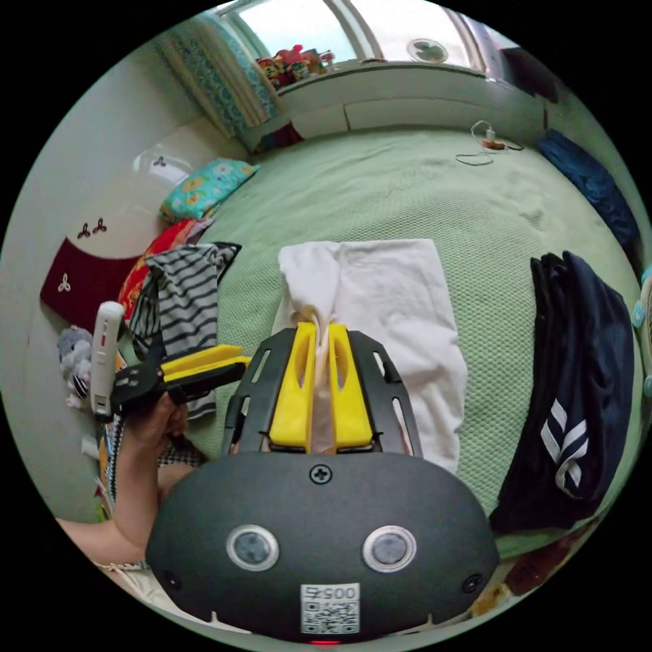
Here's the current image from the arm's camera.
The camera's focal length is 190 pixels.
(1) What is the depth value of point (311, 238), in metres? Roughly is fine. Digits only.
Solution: 0.42
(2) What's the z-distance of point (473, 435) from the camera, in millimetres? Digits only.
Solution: 177
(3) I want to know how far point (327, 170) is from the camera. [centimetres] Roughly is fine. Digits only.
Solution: 61
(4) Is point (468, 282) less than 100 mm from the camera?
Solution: No.
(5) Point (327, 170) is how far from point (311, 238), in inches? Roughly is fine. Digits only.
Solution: 19
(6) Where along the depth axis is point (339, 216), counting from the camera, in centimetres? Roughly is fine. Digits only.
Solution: 43
